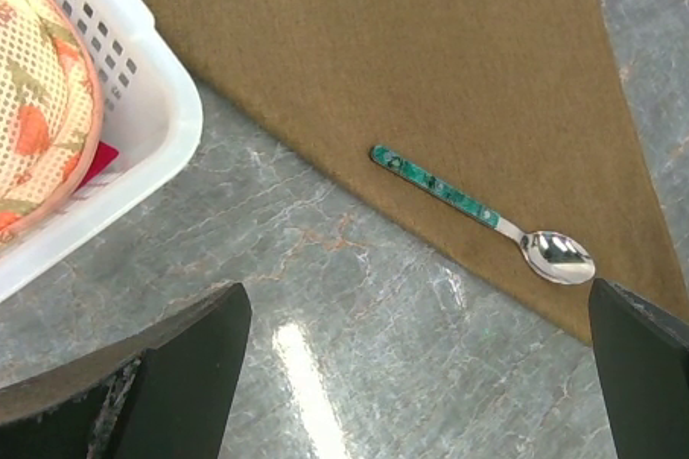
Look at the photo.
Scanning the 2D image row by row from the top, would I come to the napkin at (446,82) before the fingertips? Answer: Yes.
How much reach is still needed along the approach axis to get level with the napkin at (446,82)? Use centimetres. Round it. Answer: It's 31 centimetres.
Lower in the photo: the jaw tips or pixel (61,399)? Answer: In the photo, pixel (61,399) appears lower than the jaw tips.
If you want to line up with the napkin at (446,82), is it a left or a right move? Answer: Pretty sure it's right.
